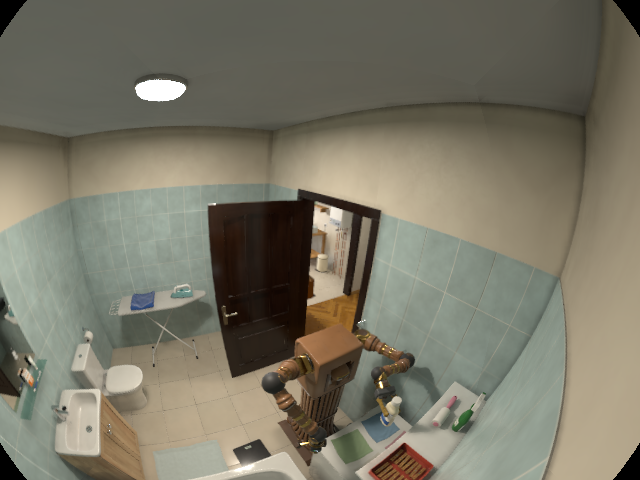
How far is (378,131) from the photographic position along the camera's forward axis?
130.8cm

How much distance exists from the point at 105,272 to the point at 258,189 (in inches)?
87.89

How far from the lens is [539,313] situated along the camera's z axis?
629 mm

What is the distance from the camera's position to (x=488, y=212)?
0.835m

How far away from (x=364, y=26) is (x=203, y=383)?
10.367 feet

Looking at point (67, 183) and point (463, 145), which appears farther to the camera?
point (67, 183)

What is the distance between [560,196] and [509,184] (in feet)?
0.817

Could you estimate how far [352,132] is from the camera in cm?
149.9

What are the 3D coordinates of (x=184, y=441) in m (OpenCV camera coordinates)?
(-1.294, 1.924, 1.290)

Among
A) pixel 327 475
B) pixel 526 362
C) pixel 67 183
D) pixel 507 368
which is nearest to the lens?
pixel 526 362

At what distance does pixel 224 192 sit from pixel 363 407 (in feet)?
8.936

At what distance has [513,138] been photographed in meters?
0.666

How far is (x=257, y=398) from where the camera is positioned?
2026 millimetres

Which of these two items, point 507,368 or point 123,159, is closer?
point 507,368

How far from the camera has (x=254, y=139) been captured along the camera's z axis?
2.493m

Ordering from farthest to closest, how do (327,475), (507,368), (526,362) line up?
(327,475) → (507,368) → (526,362)

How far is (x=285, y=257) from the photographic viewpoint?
2211 mm

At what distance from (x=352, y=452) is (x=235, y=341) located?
162.2 centimetres

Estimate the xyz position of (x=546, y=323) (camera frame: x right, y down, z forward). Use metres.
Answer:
(0.810, 0.299, 0.487)

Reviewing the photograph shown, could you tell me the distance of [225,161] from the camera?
2.388 meters

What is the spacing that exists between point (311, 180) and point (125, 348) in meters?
3.361

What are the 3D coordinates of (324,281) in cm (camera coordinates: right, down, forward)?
(9.7, 89.3, 486.2)

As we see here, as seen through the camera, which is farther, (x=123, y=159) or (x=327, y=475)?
(x=123, y=159)
